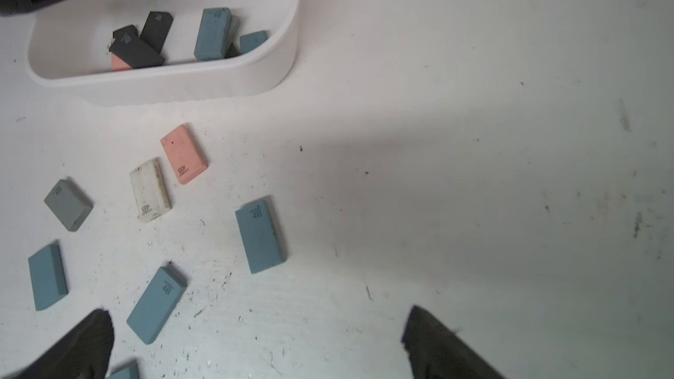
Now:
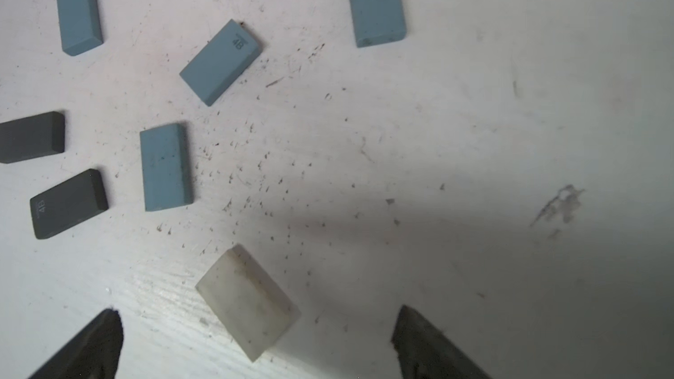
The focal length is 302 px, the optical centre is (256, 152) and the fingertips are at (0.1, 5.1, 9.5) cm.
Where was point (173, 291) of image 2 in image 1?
out of view
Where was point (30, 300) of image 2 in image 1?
out of view
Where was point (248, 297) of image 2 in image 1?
out of view
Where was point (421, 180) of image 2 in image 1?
out of view
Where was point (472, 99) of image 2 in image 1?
[341, 306]
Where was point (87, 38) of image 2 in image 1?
[54, 297]
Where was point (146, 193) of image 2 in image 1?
out of view
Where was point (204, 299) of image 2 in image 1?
out of view
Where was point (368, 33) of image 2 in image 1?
[256, 266]
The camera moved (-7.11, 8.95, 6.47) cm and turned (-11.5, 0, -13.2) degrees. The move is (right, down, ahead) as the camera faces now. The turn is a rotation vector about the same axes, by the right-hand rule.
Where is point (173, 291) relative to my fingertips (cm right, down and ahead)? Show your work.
In image 1: out of view, so can't triangulate
Depth by eye: about 16.6 cm
Right of the camera: about -4.6 cm
Down from the camera: about 7.1 cm
Offset = (right, down, depth) - fingertips = (-4.6, 7.1, 16.6) - (0.1, 5.1, 9.5) = (-4.7, 2.0, 7.1) cm
Is that point where the fingertips would close? no
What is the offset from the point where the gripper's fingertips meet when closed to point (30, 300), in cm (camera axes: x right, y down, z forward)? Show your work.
In image 1: out of view, so can't triangulate
Depth by eye: about 18.3 cm
Right of the camera: about -13.8 cm
Down from the camera: about 8.4 cm
Offset = (right, down, depth) - fingertips = (-13.8, 8.4, 18.3) - (0.1, 5.1, 9.5) = (-13.9, 3.3, 8.8) cm
Is that point where the fingertips would close? no
